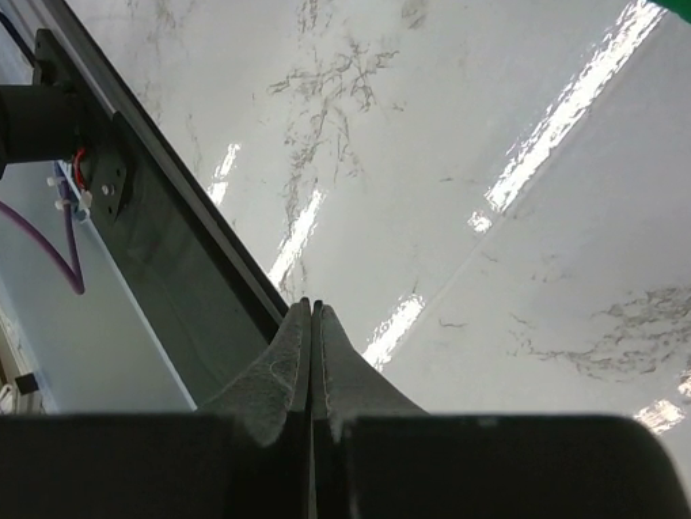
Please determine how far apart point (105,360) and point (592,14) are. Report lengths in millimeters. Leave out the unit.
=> 509
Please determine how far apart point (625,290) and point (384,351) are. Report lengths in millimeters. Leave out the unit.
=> 114
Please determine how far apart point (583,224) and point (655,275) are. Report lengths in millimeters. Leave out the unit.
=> 26
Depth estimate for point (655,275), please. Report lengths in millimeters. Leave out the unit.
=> 169
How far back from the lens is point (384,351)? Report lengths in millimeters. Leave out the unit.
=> 257
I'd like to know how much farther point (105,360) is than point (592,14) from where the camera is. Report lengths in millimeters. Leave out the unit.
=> 356
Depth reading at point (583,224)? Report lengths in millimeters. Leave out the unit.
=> 181
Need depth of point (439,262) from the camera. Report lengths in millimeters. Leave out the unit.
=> 224
